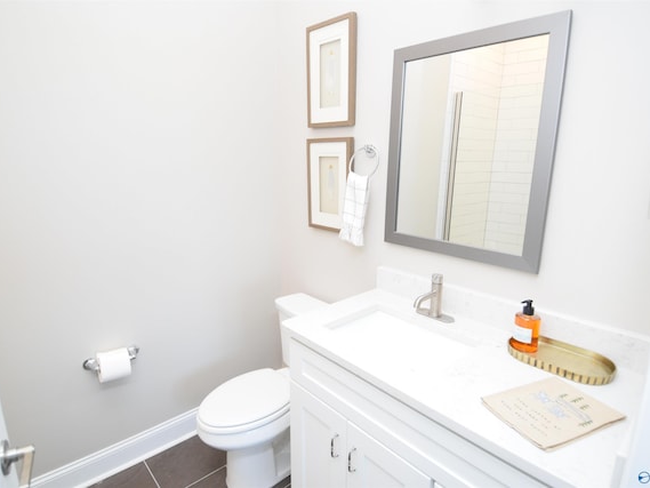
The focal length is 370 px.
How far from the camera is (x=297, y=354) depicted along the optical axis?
1.31 metres

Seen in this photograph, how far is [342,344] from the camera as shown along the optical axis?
3.86 ft

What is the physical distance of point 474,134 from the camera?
1.28 meters

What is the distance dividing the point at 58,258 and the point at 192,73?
1.00 metres

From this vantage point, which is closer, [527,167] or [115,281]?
[527,167]

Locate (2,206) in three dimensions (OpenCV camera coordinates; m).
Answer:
(-1.19, -0.14, 1.32)

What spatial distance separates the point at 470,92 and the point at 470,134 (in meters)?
0.14

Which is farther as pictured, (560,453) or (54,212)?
(54,212)

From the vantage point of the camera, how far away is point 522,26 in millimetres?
1098

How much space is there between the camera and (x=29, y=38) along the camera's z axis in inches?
51.0

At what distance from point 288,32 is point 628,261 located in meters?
1.76

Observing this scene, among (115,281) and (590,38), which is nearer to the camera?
(590,38)

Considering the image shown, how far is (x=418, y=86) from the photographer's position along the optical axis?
1.40m

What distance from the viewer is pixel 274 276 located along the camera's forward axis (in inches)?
86.9

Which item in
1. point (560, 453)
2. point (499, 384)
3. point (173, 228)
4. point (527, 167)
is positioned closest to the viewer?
point (560, 453)

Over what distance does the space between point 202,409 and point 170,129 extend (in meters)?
1.25

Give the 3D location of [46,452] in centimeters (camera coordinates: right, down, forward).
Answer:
(-119, 89, 154)

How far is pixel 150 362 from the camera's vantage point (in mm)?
1777

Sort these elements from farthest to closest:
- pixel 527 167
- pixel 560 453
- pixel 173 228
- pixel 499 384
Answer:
pixel 173 228
pixel 527 167
pixel 499 384
pixel 560 453

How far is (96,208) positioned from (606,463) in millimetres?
1802

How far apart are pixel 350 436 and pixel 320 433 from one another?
0.54 ft

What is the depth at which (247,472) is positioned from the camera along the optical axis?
5.23ft

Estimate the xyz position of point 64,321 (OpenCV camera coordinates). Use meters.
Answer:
(-1.09, 0.33, 1.51)
